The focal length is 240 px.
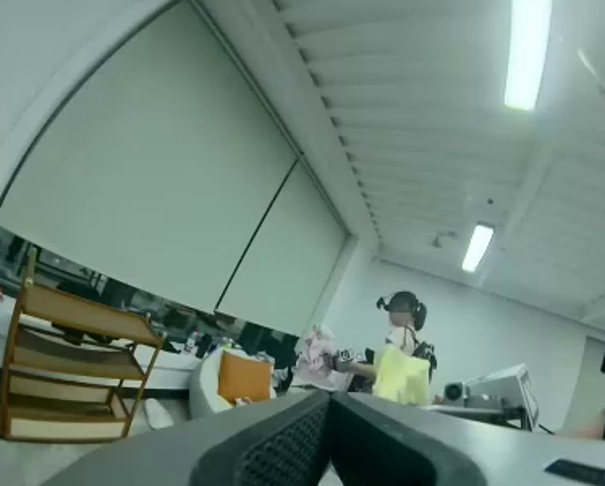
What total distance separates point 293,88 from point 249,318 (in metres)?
2.33

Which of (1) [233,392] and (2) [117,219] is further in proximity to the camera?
(1) [233,392]

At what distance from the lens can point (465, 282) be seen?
3351 millimetres

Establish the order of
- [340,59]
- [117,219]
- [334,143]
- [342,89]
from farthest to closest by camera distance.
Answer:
[334,143], [342,89], [340,59], [117,219]

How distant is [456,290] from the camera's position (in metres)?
3.37

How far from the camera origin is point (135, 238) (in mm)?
1514

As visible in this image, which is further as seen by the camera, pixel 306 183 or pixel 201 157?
pixel 306 183

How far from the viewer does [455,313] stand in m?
3.24

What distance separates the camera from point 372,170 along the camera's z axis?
2541 mm

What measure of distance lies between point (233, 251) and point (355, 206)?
64.04 inches

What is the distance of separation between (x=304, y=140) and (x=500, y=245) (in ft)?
7.96

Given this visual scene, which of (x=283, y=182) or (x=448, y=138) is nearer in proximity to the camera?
(x=448, y=138)

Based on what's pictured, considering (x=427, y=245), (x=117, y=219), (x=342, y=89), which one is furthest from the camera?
(x=427, y=245)

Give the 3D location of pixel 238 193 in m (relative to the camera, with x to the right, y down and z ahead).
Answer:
(-0.555, -0.433, 2.115)

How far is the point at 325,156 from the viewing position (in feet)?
7.75

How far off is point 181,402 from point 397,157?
2894 millimetres

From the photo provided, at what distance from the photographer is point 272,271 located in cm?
278.7

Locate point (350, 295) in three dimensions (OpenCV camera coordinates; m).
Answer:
(0.780, 0.858, 3.879)

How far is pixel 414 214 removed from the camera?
109.14 inches

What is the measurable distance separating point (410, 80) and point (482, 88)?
0.50 m

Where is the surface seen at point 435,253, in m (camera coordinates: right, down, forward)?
(1.904, 0.117, 3.208)

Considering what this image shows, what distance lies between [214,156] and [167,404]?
1.95m

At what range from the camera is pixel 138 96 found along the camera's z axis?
4.099 ft
